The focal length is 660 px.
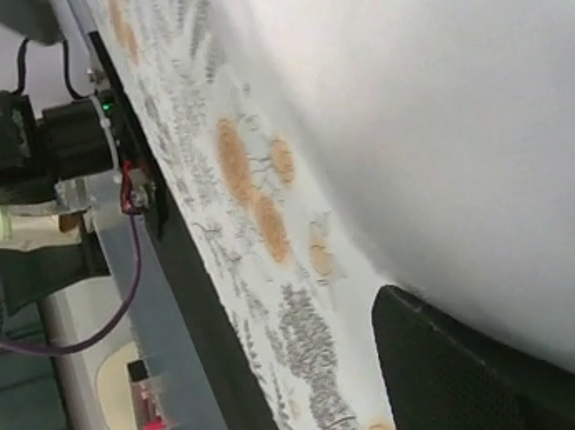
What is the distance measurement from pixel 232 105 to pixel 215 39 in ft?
0.093

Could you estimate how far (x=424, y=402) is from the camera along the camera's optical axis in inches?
4.81

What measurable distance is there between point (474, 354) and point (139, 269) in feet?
1.792

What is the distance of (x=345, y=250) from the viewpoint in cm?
21.4

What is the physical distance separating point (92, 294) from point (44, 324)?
216 mm

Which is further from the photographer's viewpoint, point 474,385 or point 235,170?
point 235,170

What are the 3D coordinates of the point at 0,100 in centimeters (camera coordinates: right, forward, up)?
(-21.5, 46.7, 8.6)

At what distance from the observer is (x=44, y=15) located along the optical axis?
0.495 ft

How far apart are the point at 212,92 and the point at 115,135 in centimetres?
23.3

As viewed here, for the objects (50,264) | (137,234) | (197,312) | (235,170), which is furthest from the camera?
(50,264)

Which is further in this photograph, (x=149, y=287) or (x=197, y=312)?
(x=149, y=287)

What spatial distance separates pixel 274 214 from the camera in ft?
0.865

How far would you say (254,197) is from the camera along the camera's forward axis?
0.924 feet

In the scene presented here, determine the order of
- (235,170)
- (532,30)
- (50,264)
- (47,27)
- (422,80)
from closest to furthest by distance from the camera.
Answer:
(532,30)
(422,80)
(47,27)
(235,170)
(50,264)

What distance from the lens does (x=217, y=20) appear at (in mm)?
262

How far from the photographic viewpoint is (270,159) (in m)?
0.251

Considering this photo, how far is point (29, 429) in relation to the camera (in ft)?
7.768

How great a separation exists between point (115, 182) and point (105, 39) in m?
0.170

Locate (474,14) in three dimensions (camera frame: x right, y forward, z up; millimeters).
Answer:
(27, 102, 30)

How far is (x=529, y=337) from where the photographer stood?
0.111 metres

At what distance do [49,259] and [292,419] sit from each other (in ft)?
6.581

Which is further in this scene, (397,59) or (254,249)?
(254,249)

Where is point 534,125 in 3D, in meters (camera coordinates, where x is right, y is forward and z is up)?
(0.034, 0.097, 0.013)
